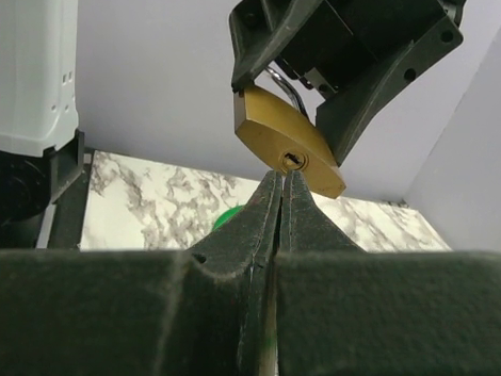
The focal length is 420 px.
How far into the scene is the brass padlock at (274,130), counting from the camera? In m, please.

The camera is 0.170m from the brass padlock at (274,130).

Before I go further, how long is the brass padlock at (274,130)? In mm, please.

About 64mm.

